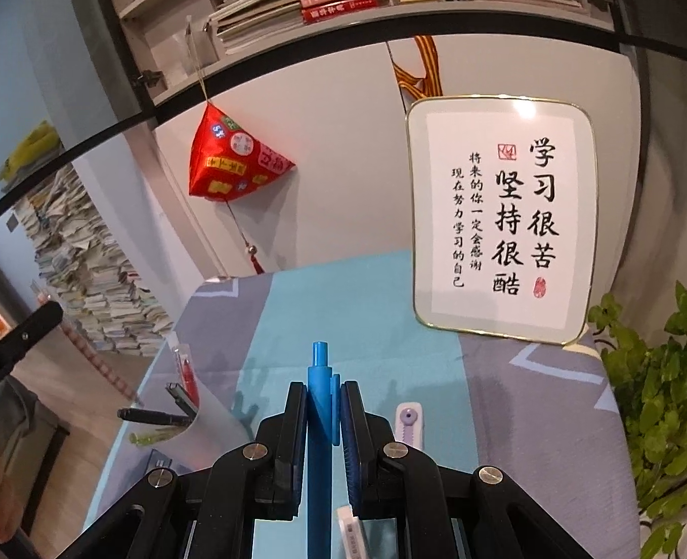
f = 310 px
- the depth at the white eraser at column 354, row 536, in centimeters?
- Approximately 17.4 cm.
- the depth at the blue click pen at column 320, row 471, in centimeters?
- Approximately 10.2 cm.
- the depth at the spot at pixel column 132, row 424, in centimeters?
- Approximately 30.9 cm.
- the depth at the spot at pixel column 204, row 224, in centimeters?
- Approximately 70.0 cm.
- the depth at the cup at column 204, row 415, in centimeters?
- Approximately 20.8 cm.
